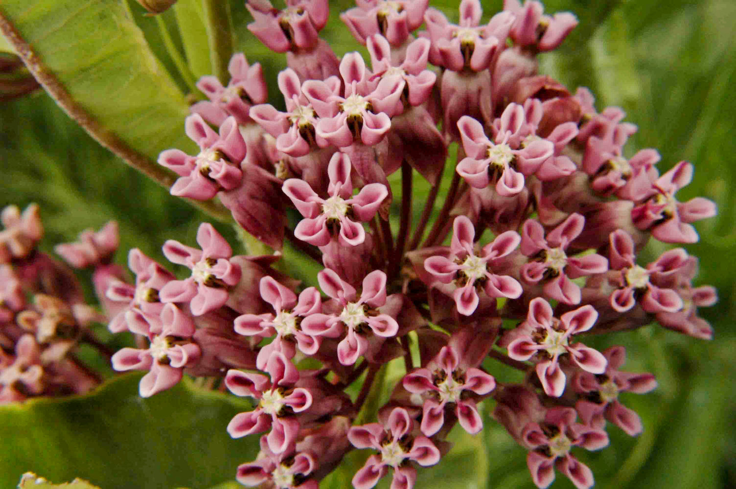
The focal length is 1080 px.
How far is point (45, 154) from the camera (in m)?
0.147
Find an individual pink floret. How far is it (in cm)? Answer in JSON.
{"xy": [335, 206], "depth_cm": 9.1}
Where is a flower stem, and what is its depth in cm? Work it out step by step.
Location: (403, 222)
Endpoints: (393, 278), (408, 163)
Size in the image = √((408 − 393)² + (278 − 163)²) = 116 px
Physical size ≈ 1.1 cm
Distance = focal length × physical size / size in the image = 1080 × 1.1 / 116 = 10.2 cm
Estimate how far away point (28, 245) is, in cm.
12.2
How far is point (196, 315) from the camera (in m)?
0.094
